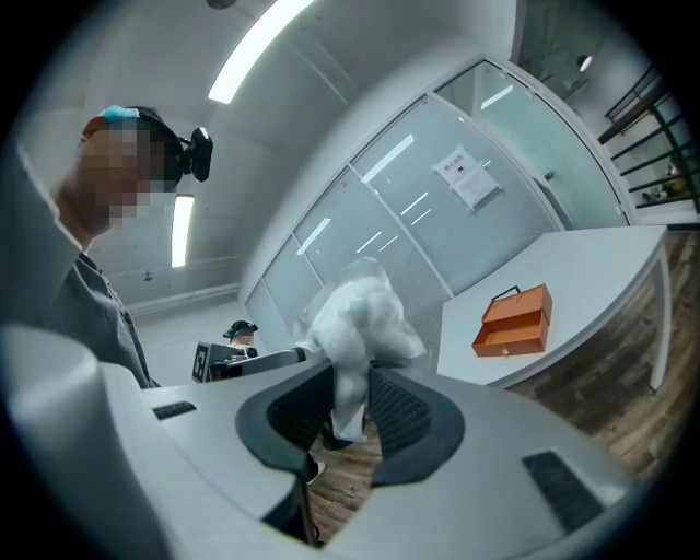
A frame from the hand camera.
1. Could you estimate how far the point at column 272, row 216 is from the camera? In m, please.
2.21 meters
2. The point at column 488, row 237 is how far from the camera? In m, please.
1.05 meters
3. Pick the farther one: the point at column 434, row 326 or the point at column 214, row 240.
the point at column 214, row 240
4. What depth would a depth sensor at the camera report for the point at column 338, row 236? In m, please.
1.73 meters
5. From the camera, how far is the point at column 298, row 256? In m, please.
2.08 meters
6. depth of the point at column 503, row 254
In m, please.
1.01 meters
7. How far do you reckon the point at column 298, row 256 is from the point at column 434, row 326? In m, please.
1.76 meters
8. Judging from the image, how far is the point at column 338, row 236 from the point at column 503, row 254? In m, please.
1.52 meters
